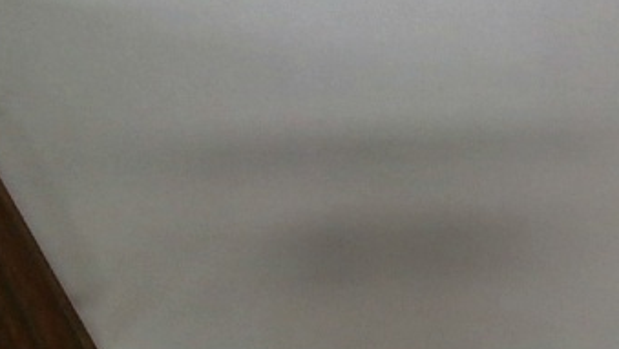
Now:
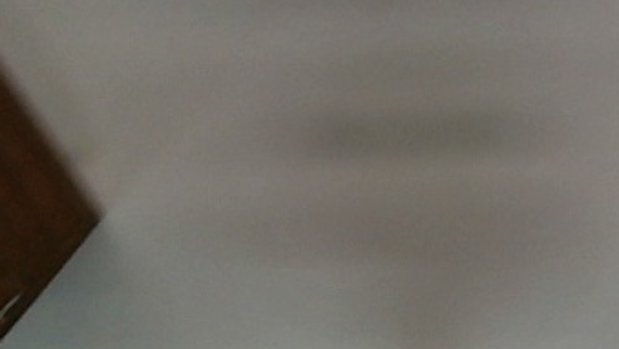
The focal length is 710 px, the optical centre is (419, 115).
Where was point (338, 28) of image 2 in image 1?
[325, 174]
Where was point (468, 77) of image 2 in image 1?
[441, 215]
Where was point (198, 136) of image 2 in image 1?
[196, 277]
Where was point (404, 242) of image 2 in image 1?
out of view
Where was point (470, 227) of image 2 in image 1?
out of view
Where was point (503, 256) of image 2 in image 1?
out of view
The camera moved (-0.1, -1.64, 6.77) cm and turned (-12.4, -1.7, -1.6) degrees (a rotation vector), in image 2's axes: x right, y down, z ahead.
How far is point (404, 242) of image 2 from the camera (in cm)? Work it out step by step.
Same point in image 1: out of view, so can't triangulate
Estimated depth ≈ 58.8 cm
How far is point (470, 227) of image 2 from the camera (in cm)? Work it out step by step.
Same point in image 1: out of view, so can't triangulate
Estimated depth ≈ 58.1 cm
